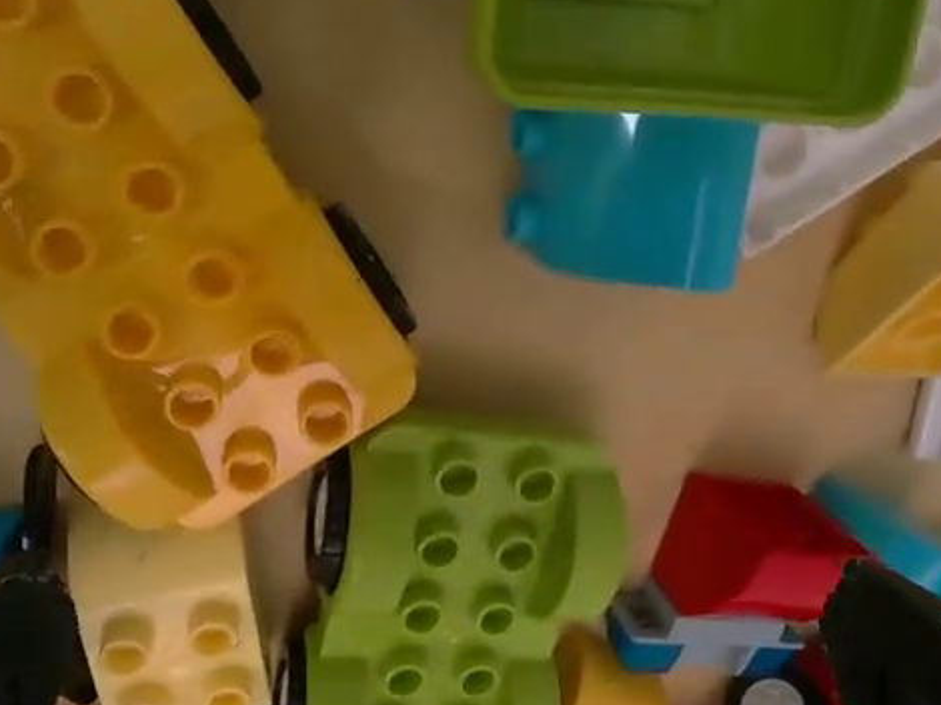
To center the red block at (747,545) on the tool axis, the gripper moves 0.066m right and 0.046m down.
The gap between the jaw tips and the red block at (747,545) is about 0.100m.
